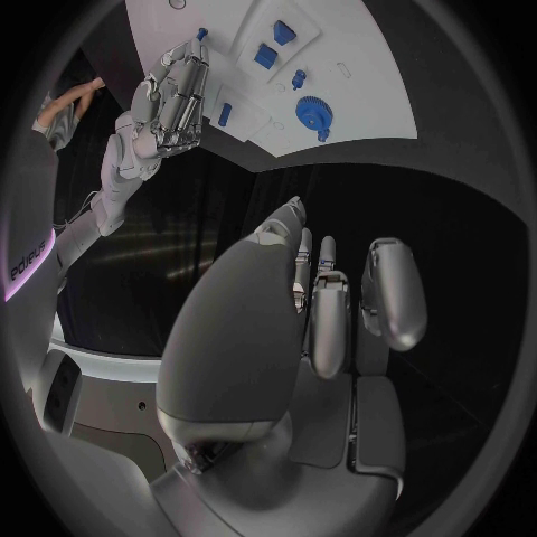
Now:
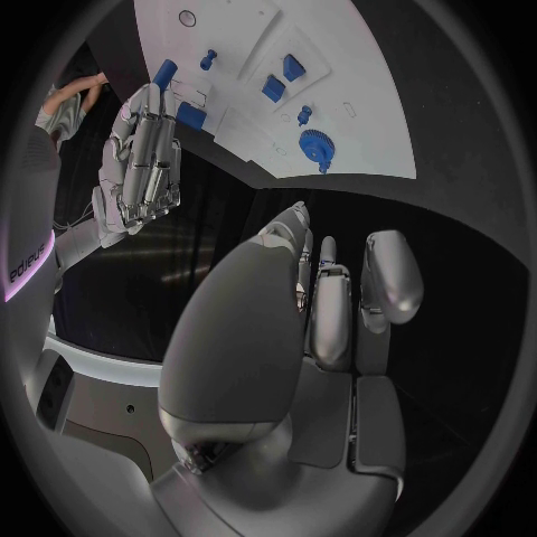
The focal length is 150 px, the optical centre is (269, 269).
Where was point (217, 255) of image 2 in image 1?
[218, 249]
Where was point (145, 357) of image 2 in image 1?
[155, 354]
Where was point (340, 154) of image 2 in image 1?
[338, 121]
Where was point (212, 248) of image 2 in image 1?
[214, 242]
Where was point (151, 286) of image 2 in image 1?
[156, 284]
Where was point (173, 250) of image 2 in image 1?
[176, 246]
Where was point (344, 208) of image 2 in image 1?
[346, 180]
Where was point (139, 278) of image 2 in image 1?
[143, 276]
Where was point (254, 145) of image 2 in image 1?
[250, 123]
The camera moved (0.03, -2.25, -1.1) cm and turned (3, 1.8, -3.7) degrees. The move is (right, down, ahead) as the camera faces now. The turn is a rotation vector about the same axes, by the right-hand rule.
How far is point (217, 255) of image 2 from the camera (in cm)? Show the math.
Same point in image 1: (218, 249)
Lens distortion: small
Without the rotation = (218, 249) rotated by (-3, -1.8, 3.7) degrees = (214, 253)
Disparity in x = 214 − 217 = -3 px, too small to triangulate
Depth by eye ≈ 116.0 cm
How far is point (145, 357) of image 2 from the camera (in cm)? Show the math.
Same point in image 1: (155, 354)
Lens distortion: too large to triangulate
Depth by eye ≈ 101.3 cm
